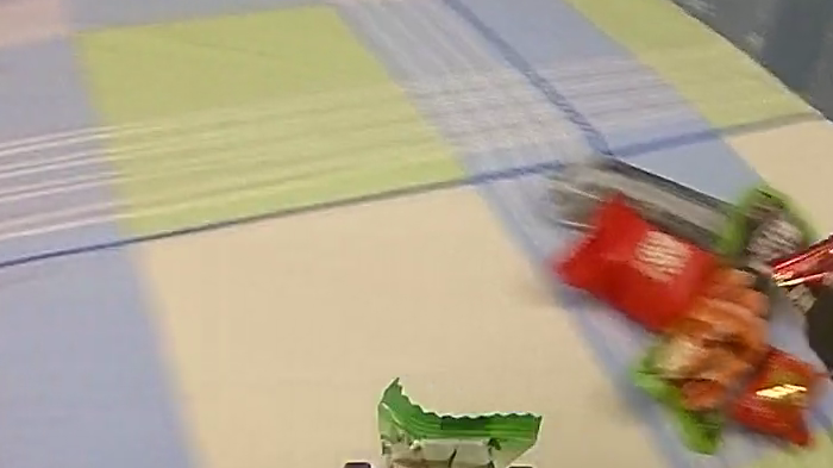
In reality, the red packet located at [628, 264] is 1.3 inches wide.
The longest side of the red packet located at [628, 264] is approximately 1.9 inches.
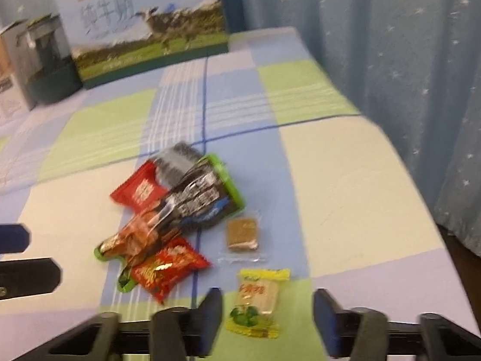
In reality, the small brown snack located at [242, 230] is 0.9 inches wide.
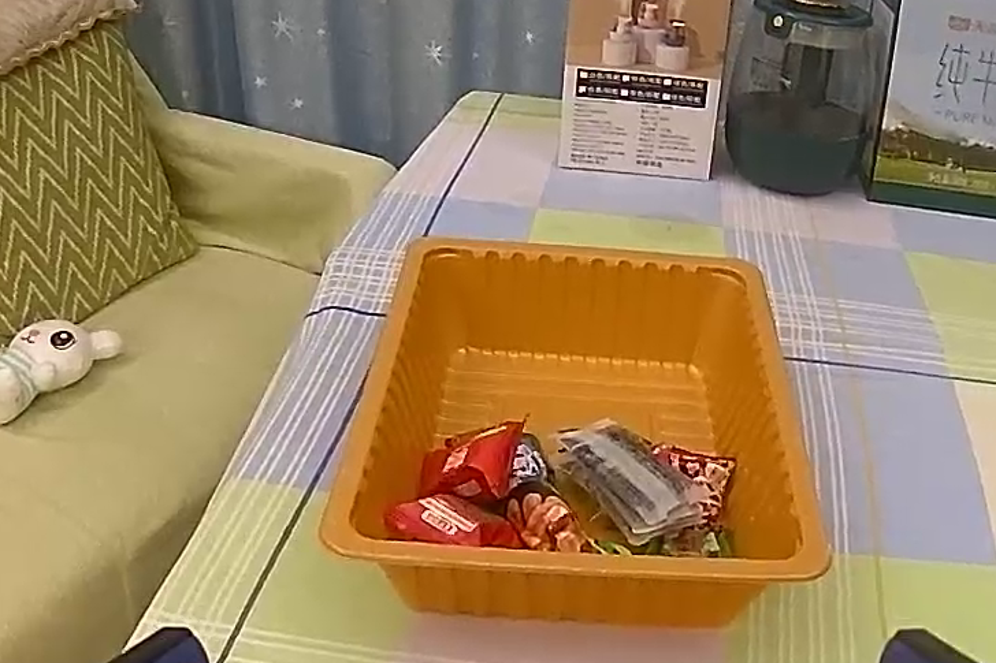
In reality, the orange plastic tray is 8.5 inches wide.
